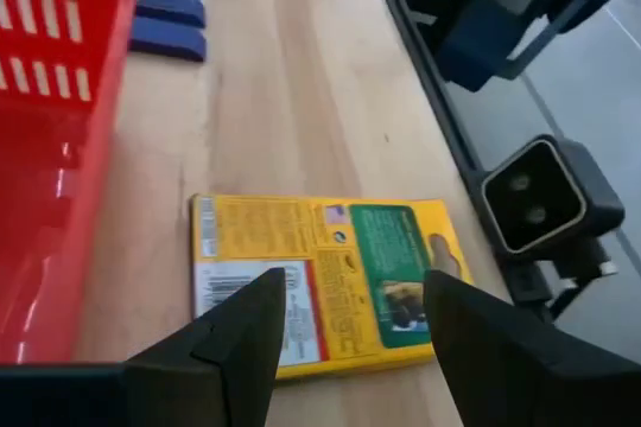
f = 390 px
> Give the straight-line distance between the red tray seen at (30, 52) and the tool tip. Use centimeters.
I'd put it at 13.7 centimetres.
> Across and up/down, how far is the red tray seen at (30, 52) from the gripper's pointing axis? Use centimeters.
The gripper should go 11.2 centimetres to the left and 6.4 centimetres up.
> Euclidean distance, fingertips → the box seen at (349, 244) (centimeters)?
It's 4.6 centimetres.
